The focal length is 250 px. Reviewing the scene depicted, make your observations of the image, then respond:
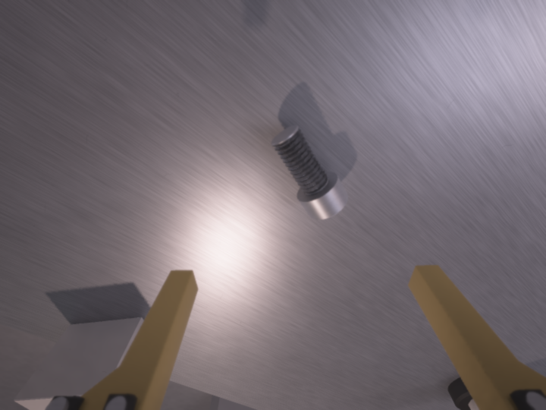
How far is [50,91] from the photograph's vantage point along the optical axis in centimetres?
15.1

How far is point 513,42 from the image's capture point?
0.14 meters

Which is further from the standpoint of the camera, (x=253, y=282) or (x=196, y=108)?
(x=253, y=282)

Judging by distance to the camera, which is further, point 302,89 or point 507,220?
point 507,220

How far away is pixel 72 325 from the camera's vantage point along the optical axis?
0.28 meters

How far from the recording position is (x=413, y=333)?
288mm

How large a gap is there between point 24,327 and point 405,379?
0.49 meters

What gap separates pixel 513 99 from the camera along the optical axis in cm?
15.2

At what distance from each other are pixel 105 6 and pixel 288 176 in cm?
14.0

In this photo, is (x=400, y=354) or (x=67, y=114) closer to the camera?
(x=67, y=114)

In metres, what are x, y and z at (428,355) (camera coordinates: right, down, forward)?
(0.200, 0.193, 0.314)

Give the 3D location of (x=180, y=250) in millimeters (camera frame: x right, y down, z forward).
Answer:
(-83, 41, 221)

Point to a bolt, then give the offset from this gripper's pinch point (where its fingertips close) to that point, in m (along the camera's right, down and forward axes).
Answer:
(310, 175), offset (0.011, -0.050, 0.050)

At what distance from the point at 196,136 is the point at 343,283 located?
190mm

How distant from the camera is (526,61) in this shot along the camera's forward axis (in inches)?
5.57

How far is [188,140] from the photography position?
167mm

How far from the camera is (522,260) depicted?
8.86 inches

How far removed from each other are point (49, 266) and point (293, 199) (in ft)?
0.79

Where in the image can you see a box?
[79,361]
